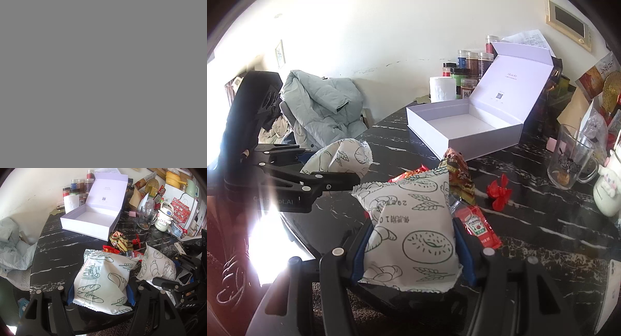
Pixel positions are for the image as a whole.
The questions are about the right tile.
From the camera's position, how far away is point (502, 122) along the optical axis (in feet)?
1.181

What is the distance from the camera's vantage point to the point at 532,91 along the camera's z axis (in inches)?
10.67

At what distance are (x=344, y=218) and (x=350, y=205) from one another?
26 millimetres

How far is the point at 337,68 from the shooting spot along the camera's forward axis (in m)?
0.840

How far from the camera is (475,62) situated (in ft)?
1.448

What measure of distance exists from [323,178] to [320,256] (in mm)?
138

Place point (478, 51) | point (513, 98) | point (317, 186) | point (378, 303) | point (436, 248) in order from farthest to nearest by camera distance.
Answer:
point (478, 51) → point (513, 98) → point (378, 303) → point (317, 186) → point (436, 248)

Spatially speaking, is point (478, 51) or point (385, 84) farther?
point (385, 84)

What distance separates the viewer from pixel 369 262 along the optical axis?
8.1 centimetres

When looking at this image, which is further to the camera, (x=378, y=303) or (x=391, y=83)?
(x=391, y=83)

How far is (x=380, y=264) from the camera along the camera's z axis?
0.081 m

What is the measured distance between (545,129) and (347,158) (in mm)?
534

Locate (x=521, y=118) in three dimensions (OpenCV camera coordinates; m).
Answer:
(0.265, -0.147, 0.300)

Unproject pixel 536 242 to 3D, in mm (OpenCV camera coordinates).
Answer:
(172, 89, 157)

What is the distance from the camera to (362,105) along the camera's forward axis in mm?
917

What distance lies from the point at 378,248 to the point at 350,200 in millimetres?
193

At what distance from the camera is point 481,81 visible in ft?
1.356
